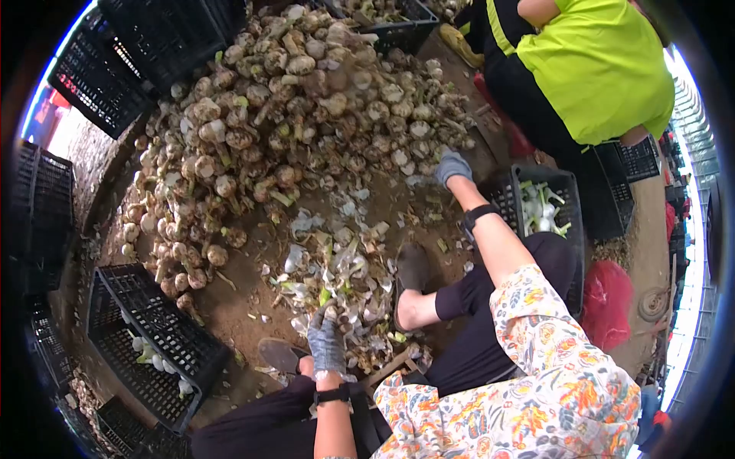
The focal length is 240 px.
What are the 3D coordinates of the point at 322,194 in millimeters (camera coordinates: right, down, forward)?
(-118, -105, 623)

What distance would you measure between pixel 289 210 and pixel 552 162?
3.306 feet

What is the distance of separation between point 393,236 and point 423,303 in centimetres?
20.8

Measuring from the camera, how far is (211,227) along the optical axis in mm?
495

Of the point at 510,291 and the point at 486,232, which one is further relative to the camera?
the point at 486,232

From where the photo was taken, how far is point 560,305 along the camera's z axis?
7.98 inches

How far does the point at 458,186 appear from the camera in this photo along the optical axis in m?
0.426

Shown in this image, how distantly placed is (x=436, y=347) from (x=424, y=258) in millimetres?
296

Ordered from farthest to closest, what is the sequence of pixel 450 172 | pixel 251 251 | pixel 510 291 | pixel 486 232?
pixel 251 251 > pixel 450 172 > pixel 486 232 > pixel 510 291

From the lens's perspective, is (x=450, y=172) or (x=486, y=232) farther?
(x=450, y=172)

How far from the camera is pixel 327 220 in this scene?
613 millimetres

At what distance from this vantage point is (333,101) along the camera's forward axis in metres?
0.439

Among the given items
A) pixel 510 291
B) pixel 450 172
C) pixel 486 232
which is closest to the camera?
pixel 510 291

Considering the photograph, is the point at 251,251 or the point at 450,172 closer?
the point at 450,172

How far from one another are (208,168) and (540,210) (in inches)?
32.55

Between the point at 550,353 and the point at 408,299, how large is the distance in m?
0.404

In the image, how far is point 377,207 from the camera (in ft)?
2.094

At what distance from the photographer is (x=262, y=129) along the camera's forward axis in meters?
0.470

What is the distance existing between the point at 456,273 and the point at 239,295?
2.075 feet

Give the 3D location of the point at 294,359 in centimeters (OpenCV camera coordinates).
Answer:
(-18.8, 32.7, 52.5)

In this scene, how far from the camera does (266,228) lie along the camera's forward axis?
59.5 centimetres

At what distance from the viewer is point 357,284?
59.5 cm

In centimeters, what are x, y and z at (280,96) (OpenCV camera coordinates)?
(-16.9, -26.9, 38.6)
